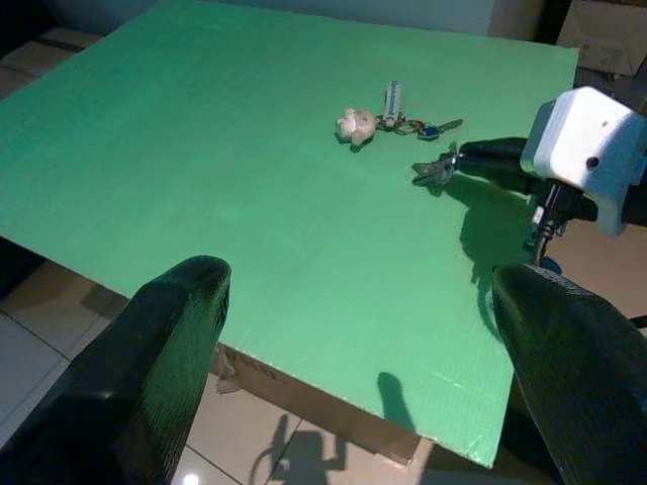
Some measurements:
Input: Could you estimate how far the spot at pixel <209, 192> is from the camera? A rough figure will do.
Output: The depth is 35 centimeters.
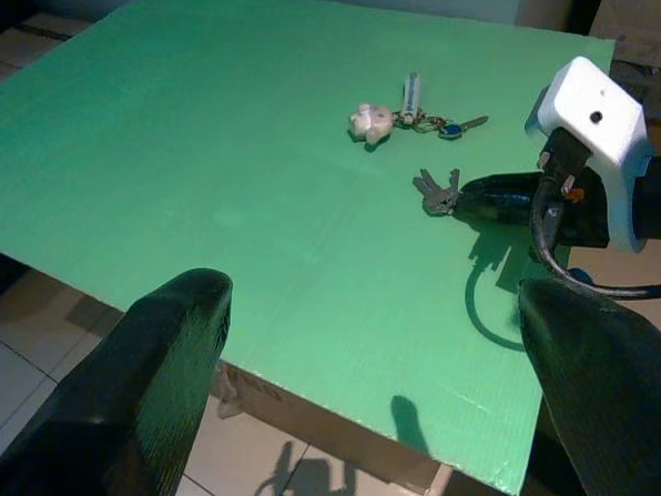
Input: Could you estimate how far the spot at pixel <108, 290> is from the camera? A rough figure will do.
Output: The depth is 30 centimeters.
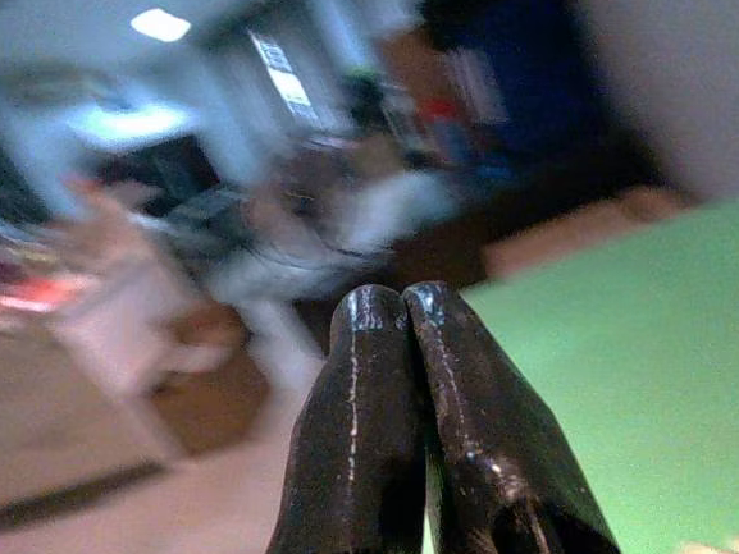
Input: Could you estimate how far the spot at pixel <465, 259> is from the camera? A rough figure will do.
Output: The depth is 96 centimeters.
